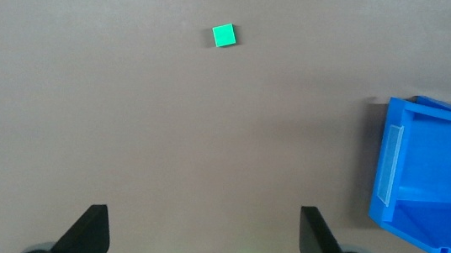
The green cube has a width of 37 mm.
